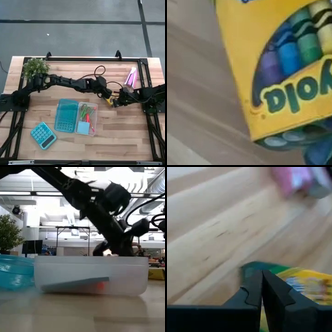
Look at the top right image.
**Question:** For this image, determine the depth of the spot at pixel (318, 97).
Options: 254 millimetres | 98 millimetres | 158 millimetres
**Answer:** 98 millimetres

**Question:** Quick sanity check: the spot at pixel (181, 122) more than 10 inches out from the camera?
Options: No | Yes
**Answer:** No

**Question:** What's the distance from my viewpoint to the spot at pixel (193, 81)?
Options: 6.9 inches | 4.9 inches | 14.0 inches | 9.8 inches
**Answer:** 6.9 inches

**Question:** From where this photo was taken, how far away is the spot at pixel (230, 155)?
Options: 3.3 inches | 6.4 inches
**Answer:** 6.4 inches

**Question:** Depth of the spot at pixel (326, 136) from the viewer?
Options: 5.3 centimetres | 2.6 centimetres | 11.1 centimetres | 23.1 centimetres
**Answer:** 11.1 centimetres

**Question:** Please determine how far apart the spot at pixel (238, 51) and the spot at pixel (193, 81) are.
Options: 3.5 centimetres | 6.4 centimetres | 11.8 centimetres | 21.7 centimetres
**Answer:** 6.4 centimetres

